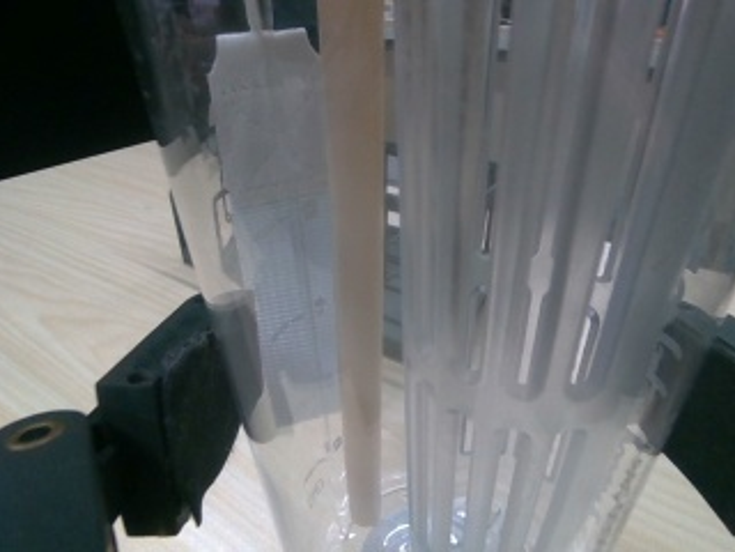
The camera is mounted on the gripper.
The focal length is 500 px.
Find the distance between pixel (175, 389) and the camera. (in inches) Format: JSON
Answer:
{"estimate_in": 2.7}
Distance from pixel (175, 389) to pixel (198, 454)? (in inches) Format: JSON
Answer:
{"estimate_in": 0.5}
Length of the straight line joining pixel (134, 412) and pixel (10, 270)? (in inches) Format: JSON
Answer:
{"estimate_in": 16.0}
In this image, which is closer: pixel (102, 263) or pixel (198, 454)? Format: JSON
Answer:
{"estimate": "pixel (198, 454)"}
Need the closer of pixel (95, 267) and pixel (136, 201) to the camera. Format: JSON
Answer:
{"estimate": "pixel (95, 267)"}
What depth would a depth sensor at the camera report for pixel (10, 270)? (in inches) Format: JSON
Answer:
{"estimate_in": 15.5}
how far between pixel (102, 263) and pixel (95, 267)
(in inches) Format: JSON
Answer:
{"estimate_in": 0.3}
please estimate depth for pixel (134, 412)
(in inches) Format: JSON
Answer:
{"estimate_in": 2.6}
